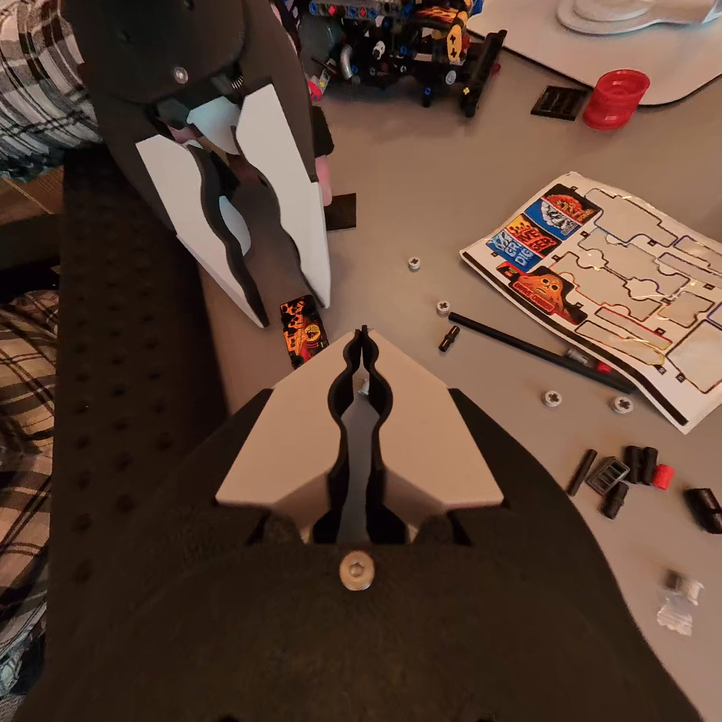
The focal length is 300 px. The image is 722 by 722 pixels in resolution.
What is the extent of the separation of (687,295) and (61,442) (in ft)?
1.15

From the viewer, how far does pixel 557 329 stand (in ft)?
0.54

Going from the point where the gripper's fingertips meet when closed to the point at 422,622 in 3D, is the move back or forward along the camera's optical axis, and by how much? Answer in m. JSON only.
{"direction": "back", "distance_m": 0.109}

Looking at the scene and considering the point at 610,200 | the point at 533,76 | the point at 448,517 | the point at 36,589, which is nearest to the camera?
the point at 448,517

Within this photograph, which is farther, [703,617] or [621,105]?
[621,105]

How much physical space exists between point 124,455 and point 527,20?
46.9 cm

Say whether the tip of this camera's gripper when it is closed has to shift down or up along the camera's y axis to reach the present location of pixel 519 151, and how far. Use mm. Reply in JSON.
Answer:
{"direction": "up", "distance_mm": 139}

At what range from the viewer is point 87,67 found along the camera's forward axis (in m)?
0.13

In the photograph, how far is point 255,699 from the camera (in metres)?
0.04

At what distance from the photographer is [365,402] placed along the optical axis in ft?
0.56

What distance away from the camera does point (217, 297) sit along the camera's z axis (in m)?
0.22

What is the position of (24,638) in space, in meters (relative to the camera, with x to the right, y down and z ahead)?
(-0.268, 0.221, 0.241)

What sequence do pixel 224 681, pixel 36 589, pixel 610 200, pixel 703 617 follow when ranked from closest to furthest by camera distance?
pixel 224 681 → pixel 703 617 → pixel 610 200 → pixel 36 589

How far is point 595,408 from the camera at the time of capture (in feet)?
0.49

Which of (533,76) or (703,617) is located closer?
(703,617)

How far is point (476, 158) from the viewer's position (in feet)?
0.74

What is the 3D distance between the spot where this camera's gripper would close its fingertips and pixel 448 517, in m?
0.10

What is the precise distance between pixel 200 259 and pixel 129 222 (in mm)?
126

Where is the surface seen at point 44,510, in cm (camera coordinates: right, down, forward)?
(-22.4, 10.6, 21.5)

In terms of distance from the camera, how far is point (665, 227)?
0.586 ft

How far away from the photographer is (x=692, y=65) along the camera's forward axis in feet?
0.72

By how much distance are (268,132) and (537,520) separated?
0.576ft

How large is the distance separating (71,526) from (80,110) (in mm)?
309

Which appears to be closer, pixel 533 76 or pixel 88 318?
pixel 88 318

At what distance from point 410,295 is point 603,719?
17.7 cm

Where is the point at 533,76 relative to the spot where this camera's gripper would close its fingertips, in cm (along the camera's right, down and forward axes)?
(14.3, -22.1, 9.9)

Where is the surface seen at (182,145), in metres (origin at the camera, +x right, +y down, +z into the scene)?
(-0.085, -0.102, 0.143)
